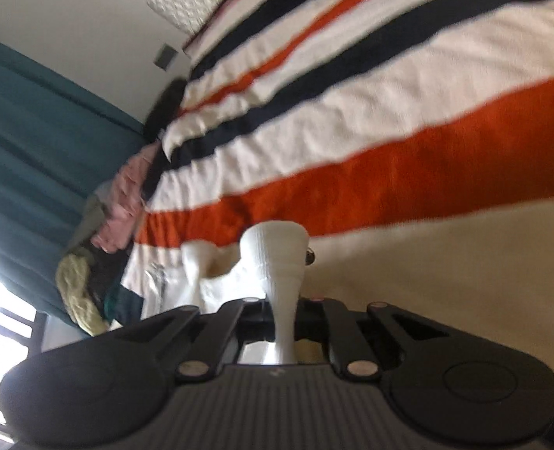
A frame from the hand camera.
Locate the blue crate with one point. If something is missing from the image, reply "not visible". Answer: not visible
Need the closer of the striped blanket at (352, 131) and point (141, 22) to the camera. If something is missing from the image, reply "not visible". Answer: The striped blanket at (352, 131)
